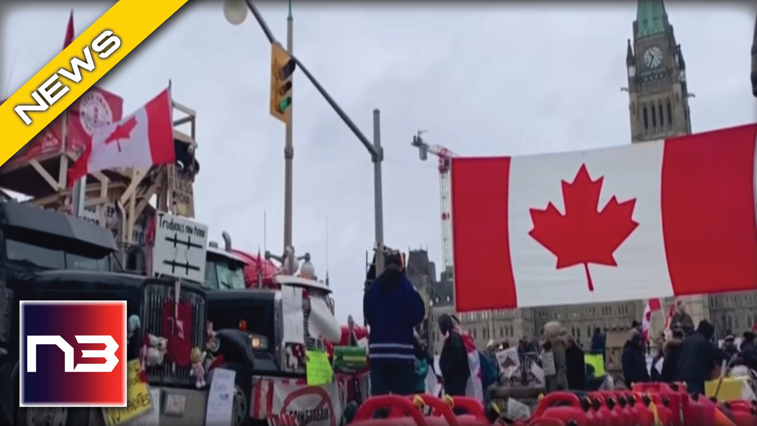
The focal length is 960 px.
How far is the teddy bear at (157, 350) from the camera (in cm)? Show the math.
Endpoints: (153, 334), (150, 366)
True size ≈ 30.0 cm
Size in pixels = √((153 − 150)² + (366 − 334)²) = 32 px
Depth = focal length × true size ÷ size in pixels = 960 × 30.0 ÷ 32 = 900.0 cm
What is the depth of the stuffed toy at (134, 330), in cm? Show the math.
Endpoints: (133, 313), (133, 339)
True size ≈ 22.7 cm
Size in pixels = 339 − 313 = 26 px
Depth = focal length × true size ÷ size in pixels = 960 × 22.7 ÷ 26 = 838.2 cm
